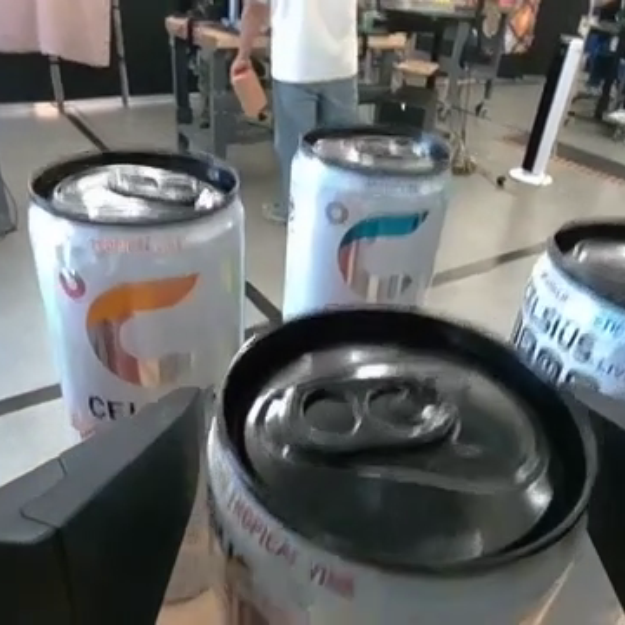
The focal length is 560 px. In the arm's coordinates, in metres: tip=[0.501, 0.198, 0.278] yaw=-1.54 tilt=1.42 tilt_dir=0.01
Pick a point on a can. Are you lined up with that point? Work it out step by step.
Can: at (394, 455)
Where the gripper would land if lowered vertically: (380, 415)
Offset right in the image ≈ -0.002 m
Offset up in the image ≈ -0.022 m
Image right, in the arm's axes = (cos(yaw), sin(yaw)) = (cos(-1.54), sin(-1.54)) = (0.031, -1.000)
Image up, in the arm's axes = (-sin(yaw), cos(yaw)) = (1.000, 0.031)
Move = offset right × image right + offset up × image up = -0.002 × (0.031, -1.000) + (-0.022) × (1.000, 0.031) = (-0.022, 0.001) m
Goal = tip + move = (0.501, 0.198) + (-0.022, 0.001) = (0.479, 0.199) m
Distance to move = √((-0.022)² + 0.001²) = 0.022 m
Lined up (within 0.02 m)? 0.022 ≥ 0.02, so no
